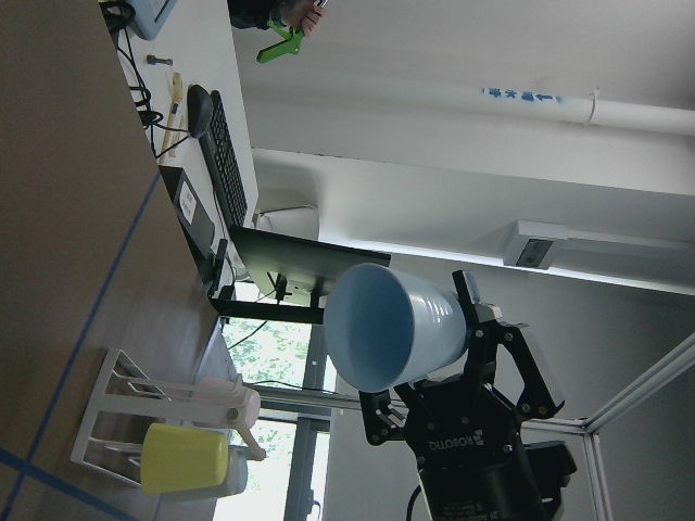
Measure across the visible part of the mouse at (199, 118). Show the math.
Actual span ≈ 10.1 cm
Edges: (199, 86), (199, 136)
Span in pixels = 136 - 86 = 50 px
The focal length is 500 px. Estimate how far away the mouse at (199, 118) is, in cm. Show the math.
Depth = focal length * actual span / span in pixels = 500 * 10.1 / 50 = 101.0 cm
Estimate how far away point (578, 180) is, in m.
2.293
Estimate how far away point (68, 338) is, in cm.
53.3
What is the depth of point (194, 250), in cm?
102.0
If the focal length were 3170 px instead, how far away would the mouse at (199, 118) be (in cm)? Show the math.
Depth = focal length * actual span / span in pixels = 3170 * 10.1 / 50 = 640.3 cm
